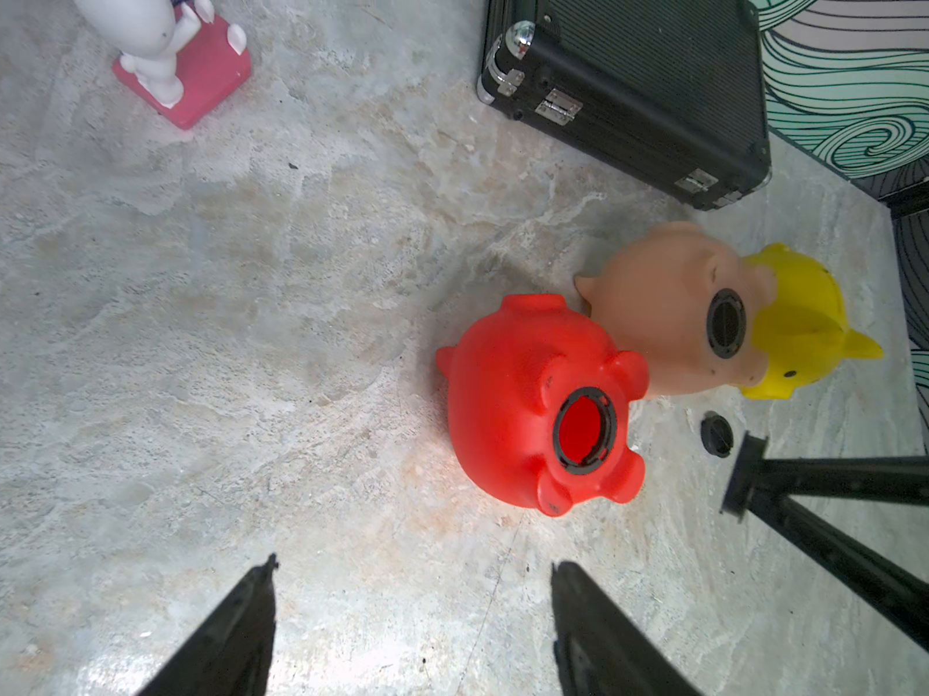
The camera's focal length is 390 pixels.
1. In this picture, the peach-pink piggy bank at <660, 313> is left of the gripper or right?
Right, that's it.
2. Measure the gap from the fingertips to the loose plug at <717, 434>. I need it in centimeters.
roughly 41.1 cm
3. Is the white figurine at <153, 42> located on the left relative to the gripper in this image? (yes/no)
Yes
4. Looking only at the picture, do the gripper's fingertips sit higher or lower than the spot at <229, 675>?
In the picture, the gripper's fingertips appear higher than the spot at <229, 675>.
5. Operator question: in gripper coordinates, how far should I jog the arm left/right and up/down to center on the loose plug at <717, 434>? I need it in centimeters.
Go 29.7 cm right and 14.7 cm down.
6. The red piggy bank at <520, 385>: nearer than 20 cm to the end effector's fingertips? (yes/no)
Yes
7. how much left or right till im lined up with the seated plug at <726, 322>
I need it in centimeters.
Close to 21.3 cm right.
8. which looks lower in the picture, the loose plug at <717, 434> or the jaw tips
In the picture, the jaw tips appear lower than the loose plug at <717, 434>.
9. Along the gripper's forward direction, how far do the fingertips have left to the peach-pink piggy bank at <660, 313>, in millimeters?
182 mm ahead.
